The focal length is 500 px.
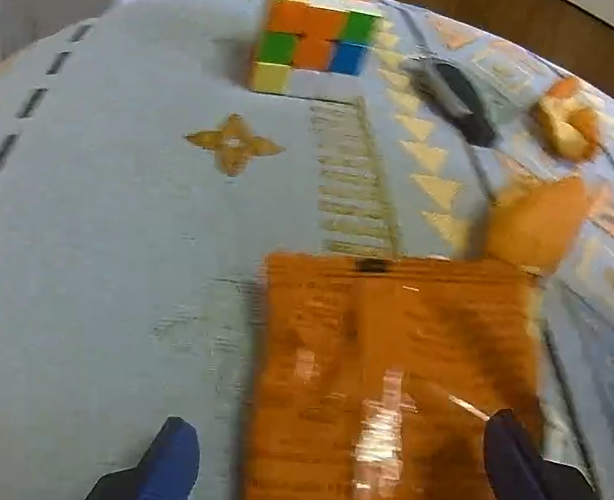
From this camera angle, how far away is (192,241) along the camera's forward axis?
17.9cm

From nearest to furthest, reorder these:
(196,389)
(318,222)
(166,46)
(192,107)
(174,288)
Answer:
(196,389), (174,288), (318,222), (192,107), (166,46)

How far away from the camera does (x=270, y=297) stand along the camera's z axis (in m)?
0.15

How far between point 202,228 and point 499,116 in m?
0.22

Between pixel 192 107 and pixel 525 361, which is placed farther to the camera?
pixel 192 107

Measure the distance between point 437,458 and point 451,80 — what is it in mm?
233

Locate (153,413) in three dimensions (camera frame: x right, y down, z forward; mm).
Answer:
(-45, 46, 133)

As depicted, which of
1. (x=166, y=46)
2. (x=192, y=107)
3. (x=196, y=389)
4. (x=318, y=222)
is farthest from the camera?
(x=166, y=46)

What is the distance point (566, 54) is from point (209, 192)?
509 millimetres

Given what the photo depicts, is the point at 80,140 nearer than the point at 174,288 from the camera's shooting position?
No

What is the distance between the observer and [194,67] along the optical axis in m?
0.26

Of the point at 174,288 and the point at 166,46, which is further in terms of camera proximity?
the point at 166,46

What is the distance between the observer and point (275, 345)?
0.14 meters

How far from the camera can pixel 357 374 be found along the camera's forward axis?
135mm

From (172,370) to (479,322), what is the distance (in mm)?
96

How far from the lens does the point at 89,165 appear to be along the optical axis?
194 millimetres

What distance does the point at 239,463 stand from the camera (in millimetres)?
129

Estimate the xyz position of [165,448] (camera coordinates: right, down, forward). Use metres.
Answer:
(-0.031, 0.042, 0.098)

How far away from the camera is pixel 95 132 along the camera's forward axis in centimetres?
20.7

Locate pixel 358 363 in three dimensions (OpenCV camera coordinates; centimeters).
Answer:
(1.4, 3.2, 13.7)

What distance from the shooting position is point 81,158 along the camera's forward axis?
0.20 m

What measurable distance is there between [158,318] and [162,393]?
26 mm
